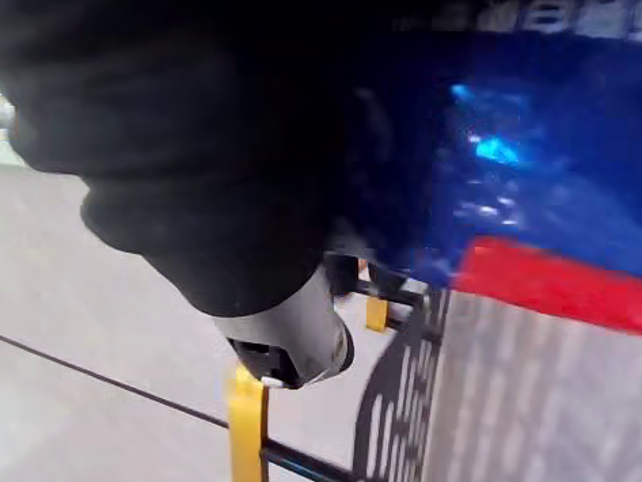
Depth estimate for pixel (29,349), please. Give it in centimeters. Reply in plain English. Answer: The distance from the camera to pixel (29,349) is 47.9 cm.
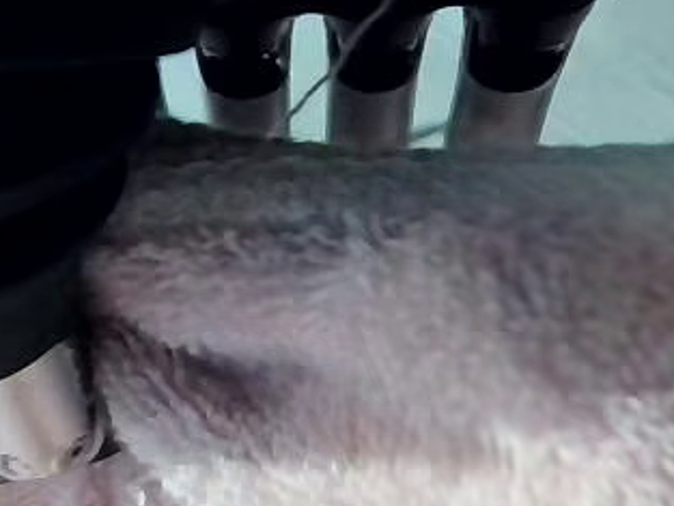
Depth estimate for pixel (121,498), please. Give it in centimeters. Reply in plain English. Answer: The distance from the camera to pixel (121,498) is 9.9 cm.
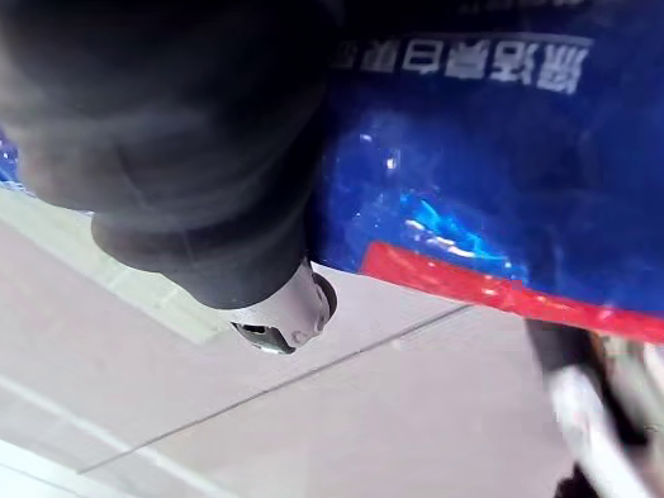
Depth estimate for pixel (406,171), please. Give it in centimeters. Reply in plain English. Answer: The distance from the camera to pixel (406,171) is 7.1 cm.
